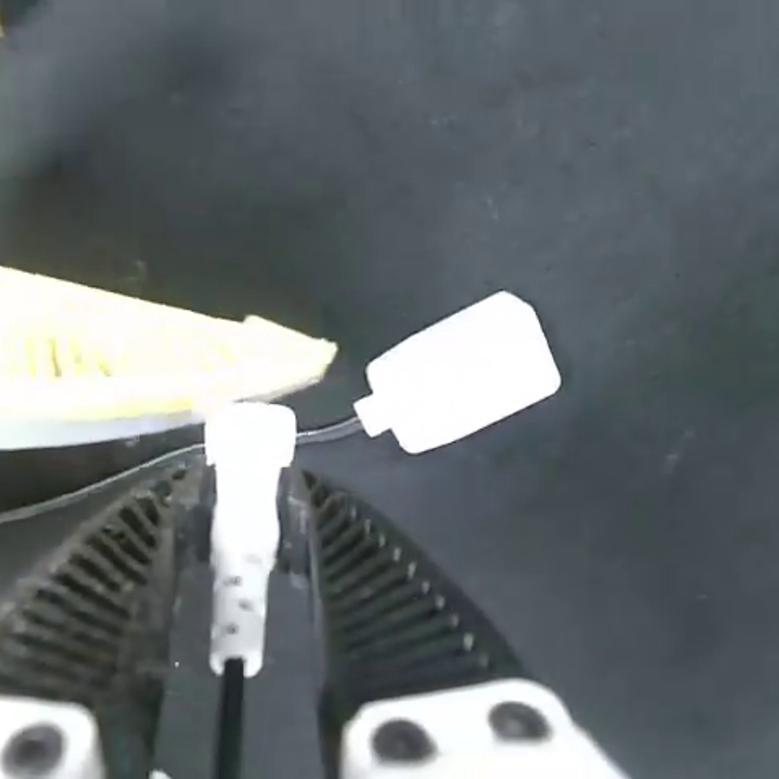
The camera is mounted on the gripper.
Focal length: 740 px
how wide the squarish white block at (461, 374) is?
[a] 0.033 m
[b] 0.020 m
a

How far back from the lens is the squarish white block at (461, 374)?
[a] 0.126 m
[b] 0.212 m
b

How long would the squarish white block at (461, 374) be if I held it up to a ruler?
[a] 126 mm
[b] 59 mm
b

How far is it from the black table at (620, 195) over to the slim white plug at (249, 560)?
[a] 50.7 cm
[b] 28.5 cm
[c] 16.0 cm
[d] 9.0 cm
c

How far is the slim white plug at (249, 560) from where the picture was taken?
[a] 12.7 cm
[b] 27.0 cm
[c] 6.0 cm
a

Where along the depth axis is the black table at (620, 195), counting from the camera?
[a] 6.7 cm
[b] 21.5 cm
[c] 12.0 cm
b

